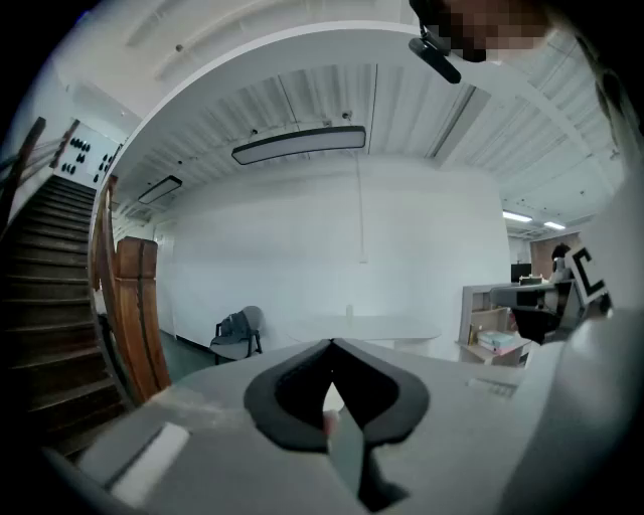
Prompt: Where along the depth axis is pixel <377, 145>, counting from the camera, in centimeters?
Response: 137.8

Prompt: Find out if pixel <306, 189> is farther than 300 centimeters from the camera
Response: No.

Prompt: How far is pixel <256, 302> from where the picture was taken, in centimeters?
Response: 157.2

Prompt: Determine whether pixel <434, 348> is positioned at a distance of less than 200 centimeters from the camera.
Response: Yes.

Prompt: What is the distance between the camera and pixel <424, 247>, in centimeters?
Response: 138.5

